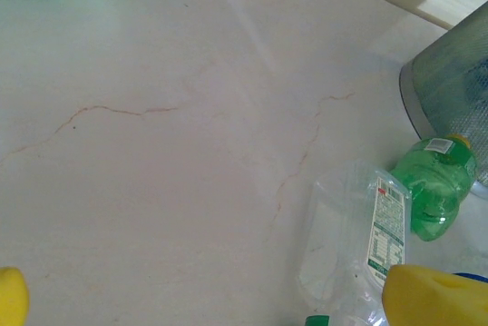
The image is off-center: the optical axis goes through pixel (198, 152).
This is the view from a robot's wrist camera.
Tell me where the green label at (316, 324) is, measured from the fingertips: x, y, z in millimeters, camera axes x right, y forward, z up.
(68, 115, -67)

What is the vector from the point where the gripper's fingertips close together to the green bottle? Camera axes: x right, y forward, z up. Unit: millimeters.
(200, 205, 19)

